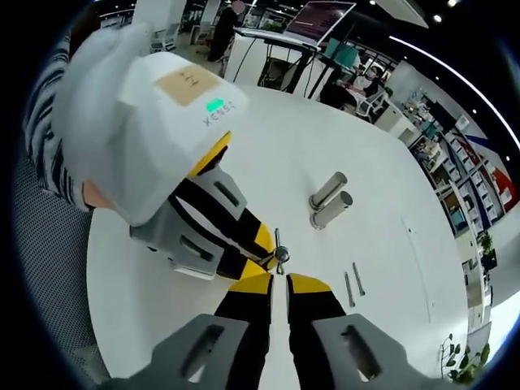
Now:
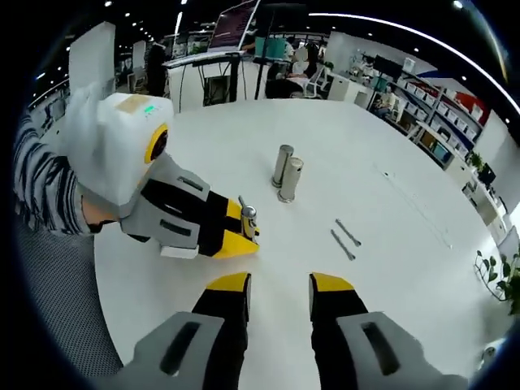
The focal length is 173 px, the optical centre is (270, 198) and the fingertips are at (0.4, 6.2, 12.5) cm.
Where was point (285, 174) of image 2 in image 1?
[329, 202]
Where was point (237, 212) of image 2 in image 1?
[267, 241]
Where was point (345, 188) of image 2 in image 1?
[372, 233]
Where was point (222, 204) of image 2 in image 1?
[253, 227]
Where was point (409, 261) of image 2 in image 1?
[394, 322]
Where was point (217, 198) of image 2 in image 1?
[250, 219]
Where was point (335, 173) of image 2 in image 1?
[369, 213]
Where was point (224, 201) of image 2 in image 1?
[256, 224]
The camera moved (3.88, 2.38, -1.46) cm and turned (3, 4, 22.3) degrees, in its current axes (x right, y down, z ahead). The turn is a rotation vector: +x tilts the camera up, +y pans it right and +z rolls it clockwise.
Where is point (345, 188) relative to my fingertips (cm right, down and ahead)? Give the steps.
In image 1: (372, 233)
Lens distortion: too large to triangulate
Depth ≈ 28.3 cm
Right of the camera ≈ 13.2 cm
Down from the camera ≈ -1.8 cm
From the fingertips = (right, down, depth) - fingertips = (13.2, -1.8, 28.3) - (0.4, 6.2, 12.5) = (12.8, -8.0, 15.8) cm
Is that point where the fingertips would close? no
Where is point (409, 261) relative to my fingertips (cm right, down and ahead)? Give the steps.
In image 1: (394, 322)
Lens distortion: too large to triangulate
Depth ≈ 19.5 cm
Right of the camera ≈ 22.3 cm
Down from the camera ≈ 10.0 cm
From the fingertips = (right, down, depth) - fingertips = (22.3, 10.0, 19.5) - (0.4, 6.2, 12.5) = (21.9, 3.8, 7.0) cm
Is that point where the fingertips would close? no
